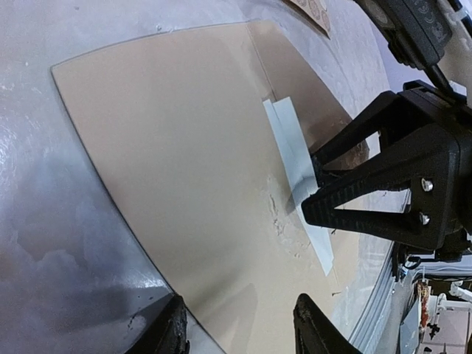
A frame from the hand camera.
How far is the plain tan envelope seen at (x=166, y=110) laterally from where the fingertips are? I need it in cm. Just the number. Use signs: + is right.
-2.9
Am I supposed to move up or down in my camera frame to point at the plain tan envelope seen at (x=166, y=110)?
up
What's the depth of the plain tan envelope seen at (x=166, y=110) in this frame? I need it in cm. Just the number.
9.8
